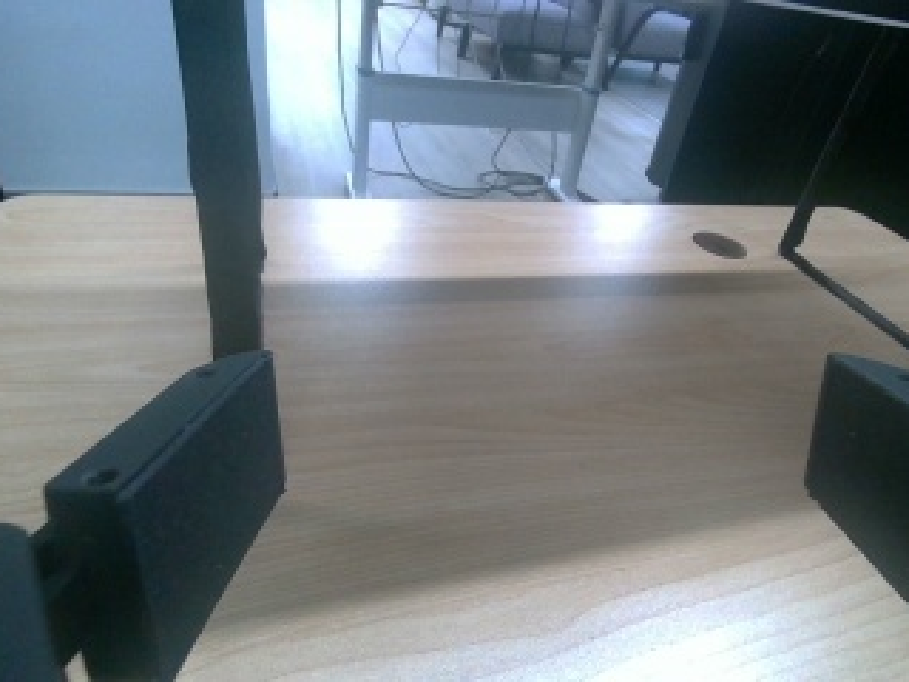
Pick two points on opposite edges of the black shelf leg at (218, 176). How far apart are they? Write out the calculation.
True span ~ 1.6 cm
Endpoints: (190, 179), (258, 174)
Span in pixels = sqrt((258 - 190)**2 + (179 - 174)**2) = 68 px
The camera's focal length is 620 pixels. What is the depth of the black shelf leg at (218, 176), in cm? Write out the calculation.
Depth = focal length * true span / span in pixels = 620 * 1.6 / 68 = 14.6 cm
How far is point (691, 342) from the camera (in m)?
0.352
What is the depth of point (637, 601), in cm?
20.9
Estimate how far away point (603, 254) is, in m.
0.429
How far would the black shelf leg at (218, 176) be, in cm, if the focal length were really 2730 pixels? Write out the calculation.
Depth = focal length * true span / span in pixels = 2730 * 1.6 / 68 = 64.2 cm
